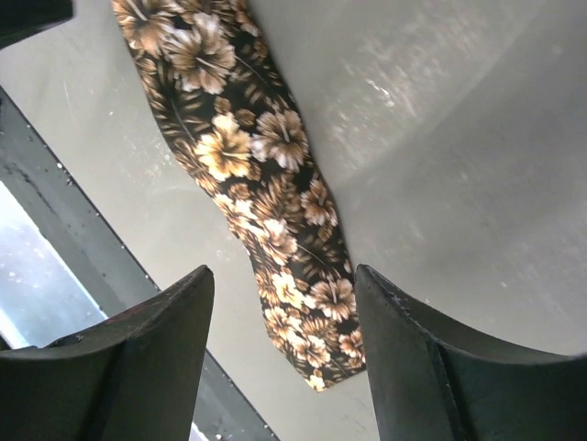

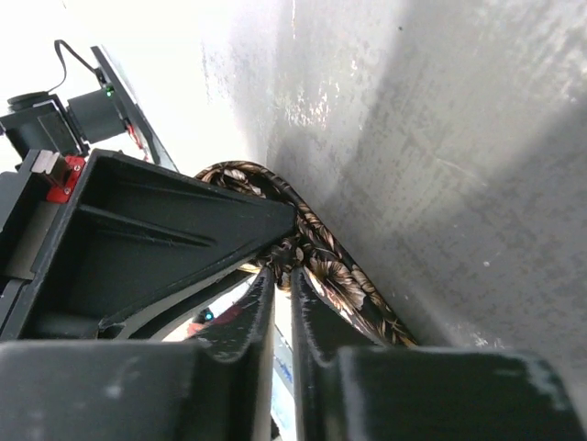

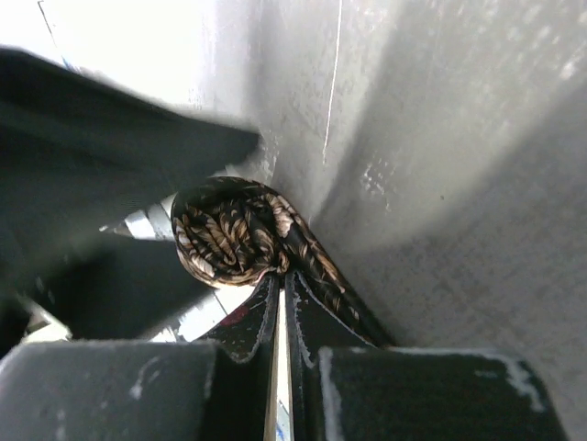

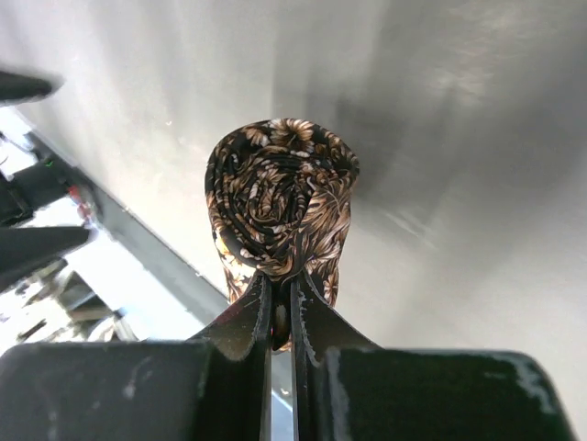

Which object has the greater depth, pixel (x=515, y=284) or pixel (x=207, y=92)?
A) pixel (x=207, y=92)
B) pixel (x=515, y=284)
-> A) pixel (x=207, y=92)
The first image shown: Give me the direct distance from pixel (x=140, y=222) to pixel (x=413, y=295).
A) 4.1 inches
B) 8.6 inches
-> B) 8.6 inches
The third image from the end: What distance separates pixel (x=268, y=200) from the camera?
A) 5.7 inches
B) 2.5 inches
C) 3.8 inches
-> A) 5.7 inches
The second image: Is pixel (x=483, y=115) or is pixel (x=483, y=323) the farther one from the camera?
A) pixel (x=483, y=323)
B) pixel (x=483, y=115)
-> A) pixel (x=483, y=323)
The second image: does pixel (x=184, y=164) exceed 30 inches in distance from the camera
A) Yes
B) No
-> B) No
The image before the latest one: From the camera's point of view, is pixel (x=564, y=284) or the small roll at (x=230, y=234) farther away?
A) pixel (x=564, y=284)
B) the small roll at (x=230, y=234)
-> B) the small roll at (x=230, y=234)
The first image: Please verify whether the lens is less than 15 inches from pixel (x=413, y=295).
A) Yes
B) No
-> A) Yes
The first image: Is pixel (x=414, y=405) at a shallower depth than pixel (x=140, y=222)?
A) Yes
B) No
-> A) Yes
